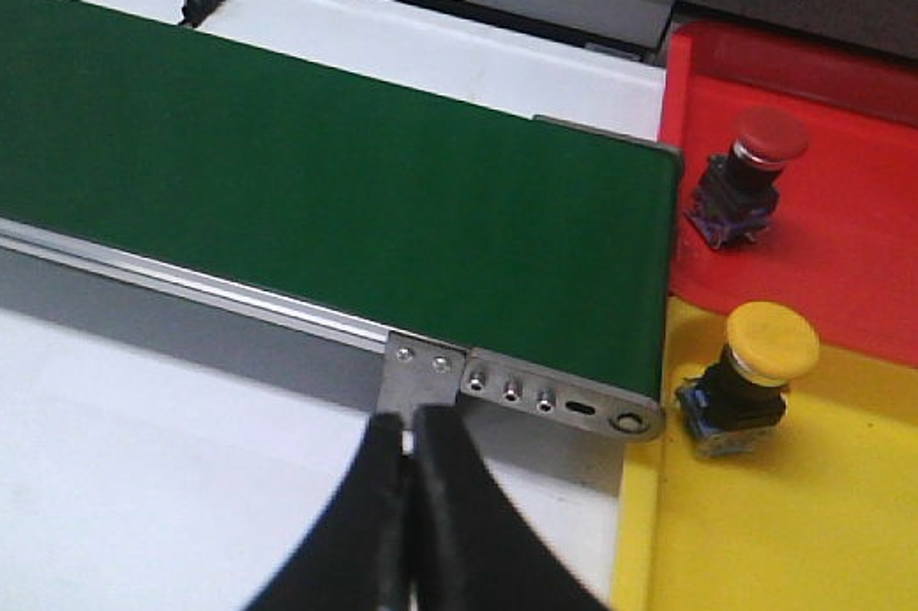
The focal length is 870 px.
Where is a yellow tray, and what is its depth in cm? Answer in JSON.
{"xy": [811, 560], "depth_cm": 37.2}
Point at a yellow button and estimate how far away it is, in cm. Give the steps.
Location: (775, 345)
Edge pixels: (728, 343), (818, 343)
Apparent span = 818 - 728 = 90 px
Actual span ~ 3.6 cm
Distance = focal length * actual span / apparent span = 870 * 3.6 / 90 = 34.8 cm
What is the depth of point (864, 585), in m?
0.367
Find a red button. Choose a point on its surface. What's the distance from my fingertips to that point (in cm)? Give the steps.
Where the fingertips would meet: at (430, 479), depth ~ 11.7 cm
Red button: at (772, 133), depth ~ 44.0 cm
Forward = object depth - fingertip depth = 44.0 - 11.7 = 32.3 cm
Right of the fingertips ~ 18.0 cm
Down from the fingertips ~ -8.6 cm
Straight-line distance = sqrt(forward**2 + right**2 + down**2) = sqrt(32.3**2 + 18.0**2 + (-8.6)**2) = 38.0 cm
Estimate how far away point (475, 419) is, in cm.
40.3
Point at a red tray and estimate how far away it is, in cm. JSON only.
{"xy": [869, 244], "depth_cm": 50.2}
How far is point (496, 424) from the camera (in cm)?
40.2
